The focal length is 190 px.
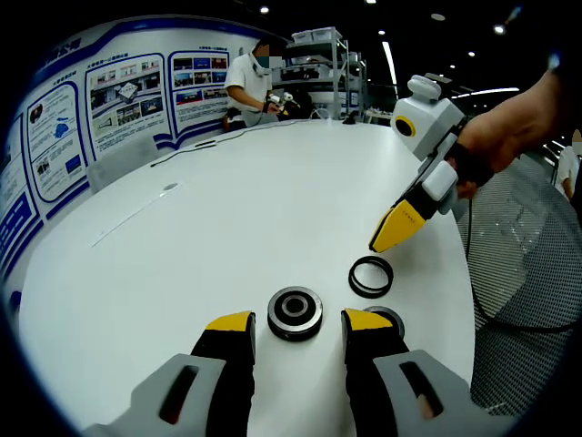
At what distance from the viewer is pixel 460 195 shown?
0.497 ft

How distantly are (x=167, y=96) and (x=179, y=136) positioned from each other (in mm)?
526

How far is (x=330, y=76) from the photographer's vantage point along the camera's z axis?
78.58 inches

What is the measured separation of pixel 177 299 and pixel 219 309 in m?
0.051

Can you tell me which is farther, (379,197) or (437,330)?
(379,197)

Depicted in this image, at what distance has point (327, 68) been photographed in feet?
6.305

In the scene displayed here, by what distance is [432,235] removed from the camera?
218 mm

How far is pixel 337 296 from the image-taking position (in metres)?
0.161

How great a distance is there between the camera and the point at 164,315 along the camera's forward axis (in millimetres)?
140

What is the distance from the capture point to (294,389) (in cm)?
9.7

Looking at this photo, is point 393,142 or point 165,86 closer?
point 393,142

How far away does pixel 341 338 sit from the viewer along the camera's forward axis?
5.04 inches

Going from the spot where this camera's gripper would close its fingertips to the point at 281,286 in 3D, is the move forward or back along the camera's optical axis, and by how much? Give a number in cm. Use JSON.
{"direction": "forward", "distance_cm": 5.8}

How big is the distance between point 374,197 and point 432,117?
18.8 cm

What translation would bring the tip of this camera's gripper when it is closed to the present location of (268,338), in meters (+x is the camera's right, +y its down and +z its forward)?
(-0.025, 0.031, 0.016)

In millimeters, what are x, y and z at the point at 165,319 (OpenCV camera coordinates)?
(-125, 91, 137)

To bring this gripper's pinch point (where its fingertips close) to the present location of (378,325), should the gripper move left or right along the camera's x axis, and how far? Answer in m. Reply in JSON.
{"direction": "right", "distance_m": 0.040}

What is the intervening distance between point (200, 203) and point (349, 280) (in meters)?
0.282

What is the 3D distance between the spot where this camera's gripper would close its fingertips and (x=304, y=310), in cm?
1.5

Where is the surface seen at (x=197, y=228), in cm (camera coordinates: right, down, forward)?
(-14.2, 0.7, 25.5)

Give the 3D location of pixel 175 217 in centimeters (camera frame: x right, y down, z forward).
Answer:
(-20.7, -1.2, 28.5)

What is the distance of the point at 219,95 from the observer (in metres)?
2.012

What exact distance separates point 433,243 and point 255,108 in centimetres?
148.3

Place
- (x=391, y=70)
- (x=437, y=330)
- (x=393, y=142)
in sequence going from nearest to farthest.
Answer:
1. (x=437, y=330)
2. (x=393, y=142)
3. (x=391, y=70)

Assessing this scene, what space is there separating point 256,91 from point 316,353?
165.5 centimetres

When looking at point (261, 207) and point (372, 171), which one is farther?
point (372, 171)

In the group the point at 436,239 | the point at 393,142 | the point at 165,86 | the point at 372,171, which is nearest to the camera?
the point at 436,239
